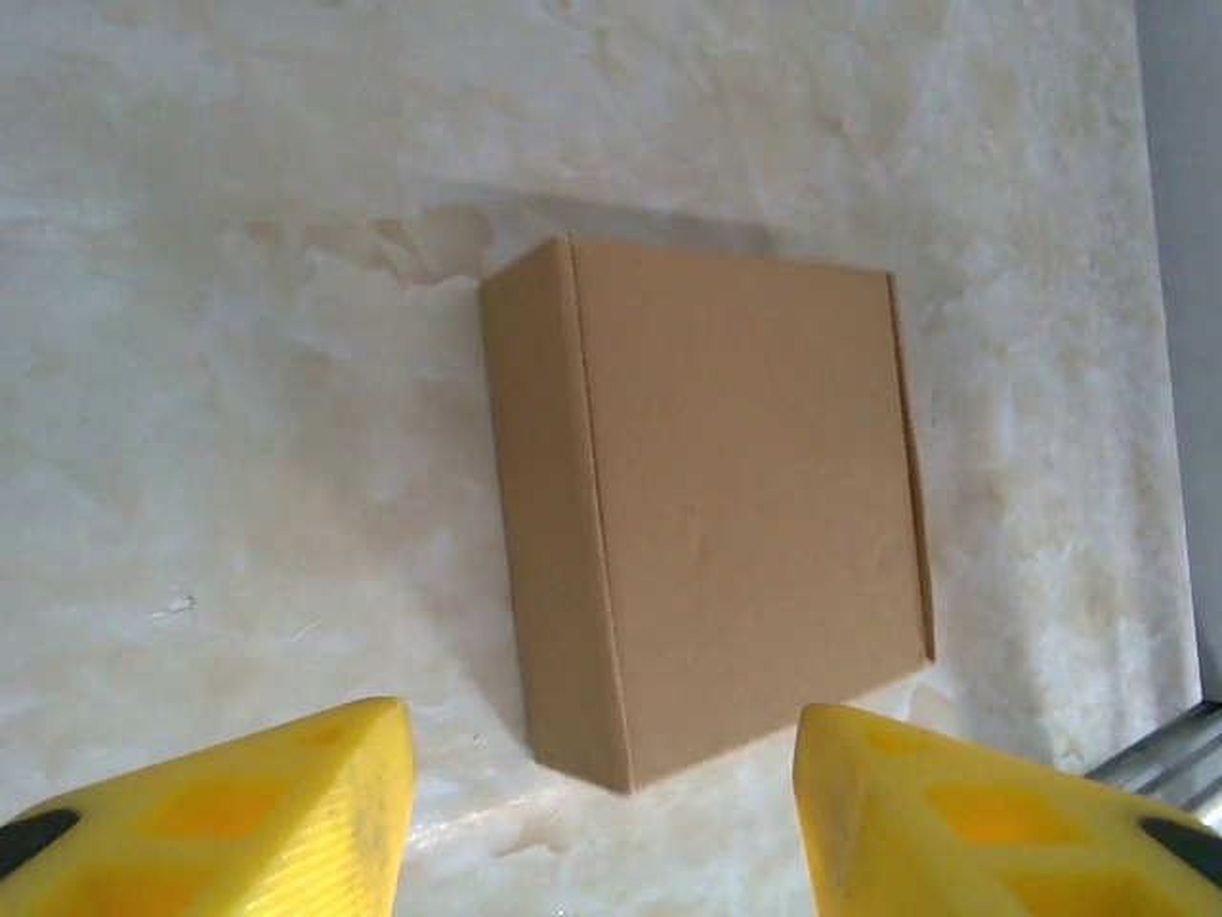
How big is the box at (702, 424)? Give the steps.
Physical size ≈ 14.8 cm
Opposite edges: (683, 251), (738, 744)
Size in the image = sqrt((738 - 683)^2 + (744 - 251)^2) = 496 px
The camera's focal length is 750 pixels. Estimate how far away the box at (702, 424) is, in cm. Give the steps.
Depth = focal length * physical size / size in the image = 750 * 14.8 / 496 = 22.4 cm
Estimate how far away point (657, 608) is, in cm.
21.0
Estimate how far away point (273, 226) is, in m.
0.207
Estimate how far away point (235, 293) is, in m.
0.201
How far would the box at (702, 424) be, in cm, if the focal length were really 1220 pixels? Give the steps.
Depth = focal length * physical size / size in the image = 1220 * 14.8 / 496 = 36.4 cm
